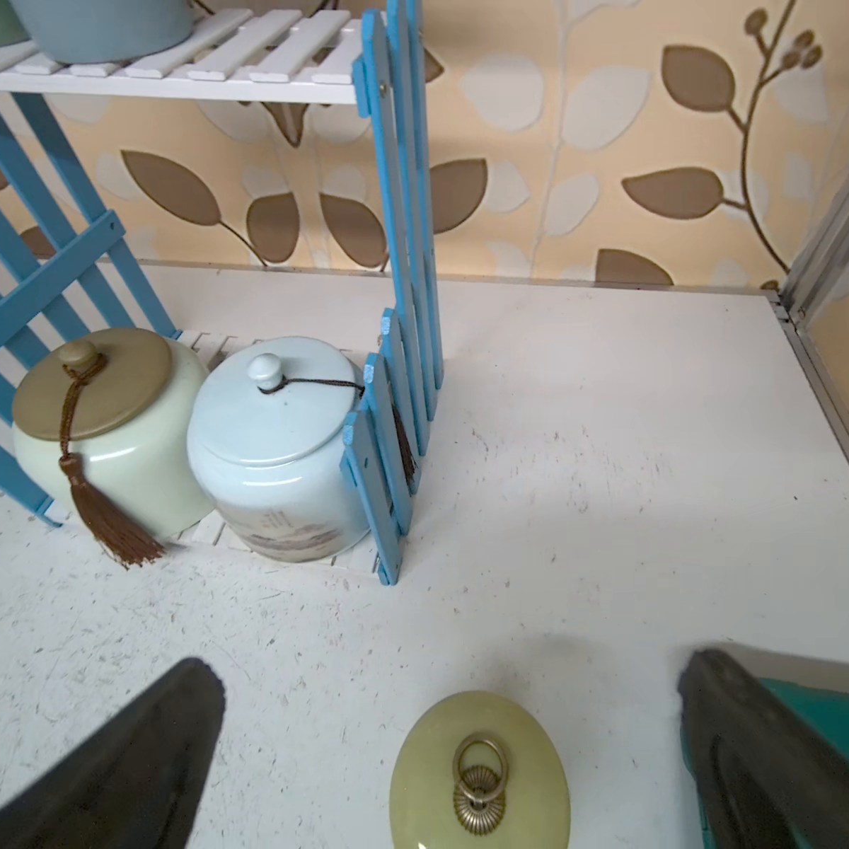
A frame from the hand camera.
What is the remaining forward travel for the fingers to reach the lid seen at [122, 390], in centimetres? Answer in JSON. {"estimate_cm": 21.9}
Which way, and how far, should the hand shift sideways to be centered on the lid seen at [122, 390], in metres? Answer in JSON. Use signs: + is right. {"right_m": -0.211}
